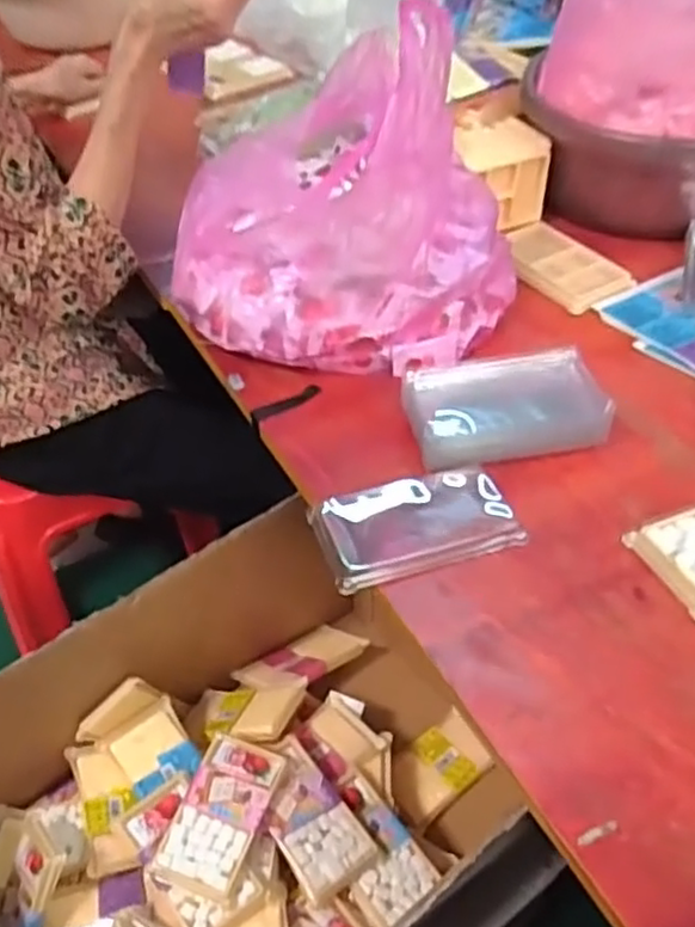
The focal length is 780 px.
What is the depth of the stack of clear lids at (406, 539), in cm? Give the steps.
Edge pixels: (322, 551), (504, 498)
Actual size ≈ 13.5 cm
Apparent size = √((504 − 322)² + (551 − 498)²) = 190 px
Distance from the camera = focal length × actual size ÷ apparent size = 780 × 13.5 ÷ 190 = 55.4 cm
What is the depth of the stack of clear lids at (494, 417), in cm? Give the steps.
Edge pixels: (410, 427), (609, 397)
Actual size ≈ 15.6 cm
Apparent size = √((609 − 410)² + (427 − 397)²) = 201 px
Distance from the camera = focal length × actual size ÷ apparent size = 780 × 15.6 ÷ 201 = 60.5 cm
